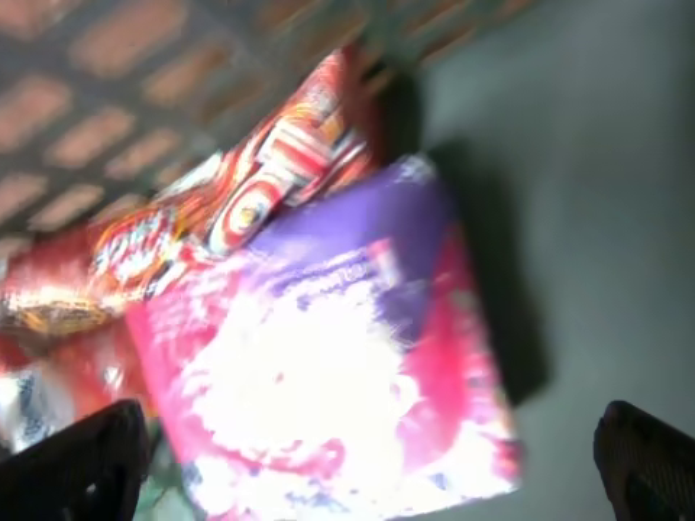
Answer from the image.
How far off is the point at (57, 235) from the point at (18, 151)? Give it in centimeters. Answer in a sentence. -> The distance separating the point at (18, 151) and the point at (57, 235) is roughly 6 centimetres.
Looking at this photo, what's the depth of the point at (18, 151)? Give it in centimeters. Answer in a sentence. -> From the viewpoint of this photo, the point at (18, 151) is 12 centimetres away.
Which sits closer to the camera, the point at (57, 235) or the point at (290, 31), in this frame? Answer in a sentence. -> In the comparison between the point at (57, 235) and the point at (290, 31), the closer to the camera is the point at (290, 31).
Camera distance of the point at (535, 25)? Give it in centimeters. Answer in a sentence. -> In camera coordinates, the point at (535, 25) has a depth of 18 centimetres.
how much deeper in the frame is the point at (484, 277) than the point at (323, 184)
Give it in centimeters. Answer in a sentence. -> From the viewpoint, the point at (484, 277) is farther than the point at (323, 184) by approximately 4 centimetres.
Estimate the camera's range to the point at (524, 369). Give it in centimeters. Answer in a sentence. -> Relative to the camera, the point at (524, 369) sits at a depth of 19 centimetres.
